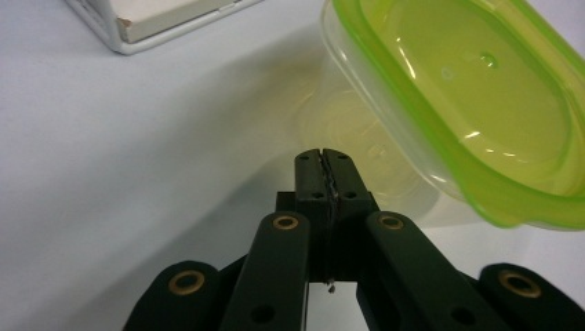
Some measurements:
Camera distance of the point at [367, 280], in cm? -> Approx. 7 centimeters
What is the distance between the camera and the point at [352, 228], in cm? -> Approx. 8 centimeters
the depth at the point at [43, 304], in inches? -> Approx. 3 inches
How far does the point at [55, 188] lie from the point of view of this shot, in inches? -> Approx. 4 inches
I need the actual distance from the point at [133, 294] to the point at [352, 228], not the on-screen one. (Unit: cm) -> Approx. 7 centimeters
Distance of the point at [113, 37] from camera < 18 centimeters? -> Yep
